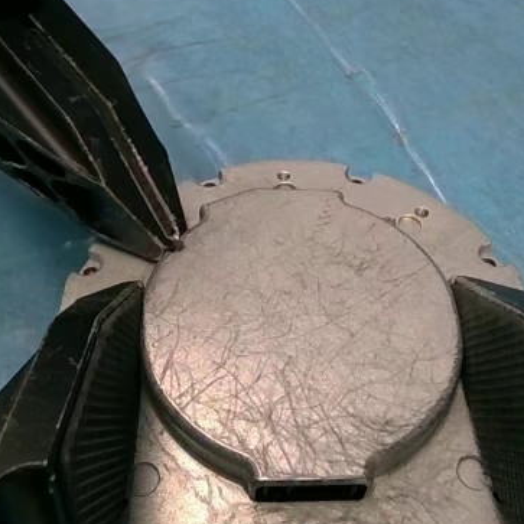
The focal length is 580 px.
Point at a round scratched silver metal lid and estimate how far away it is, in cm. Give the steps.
Position in the image: (303, 334)
Edge pixels: (184, 245), (418, 443)
Size in pixels = √((418 − 184)² + (443 − 245)²) = 307 px
Actual size ≈ 5.1 cm
Depth = focal length × actual size / size in pixels = 580 × 5.1 / 307 = 9.6 cm
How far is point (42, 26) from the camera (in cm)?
11.0
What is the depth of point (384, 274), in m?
0.099
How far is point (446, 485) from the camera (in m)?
0.081
